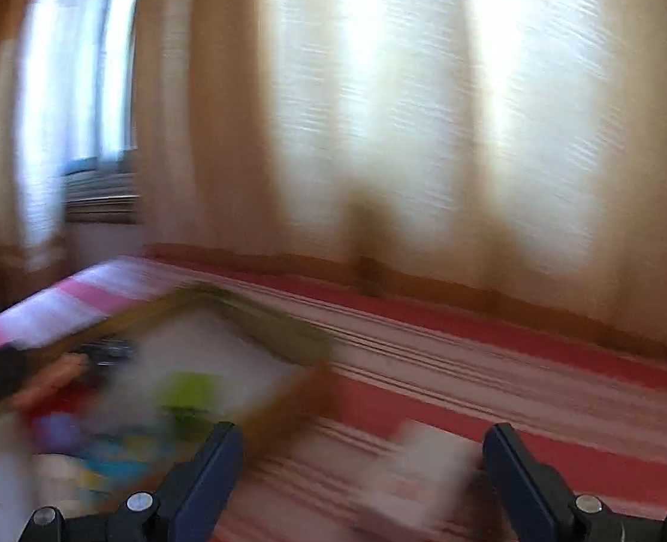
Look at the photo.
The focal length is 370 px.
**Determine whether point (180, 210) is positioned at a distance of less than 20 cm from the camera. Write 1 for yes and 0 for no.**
0

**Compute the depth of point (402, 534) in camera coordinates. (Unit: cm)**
Somewhere near 14.3 cm.

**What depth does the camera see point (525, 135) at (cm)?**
Roughly 32.6 cm from the viewpoint.

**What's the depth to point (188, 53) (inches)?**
Approximately 16.8 in.

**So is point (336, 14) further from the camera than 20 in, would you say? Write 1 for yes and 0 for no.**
0

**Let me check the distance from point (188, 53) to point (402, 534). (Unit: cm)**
57.7 cm

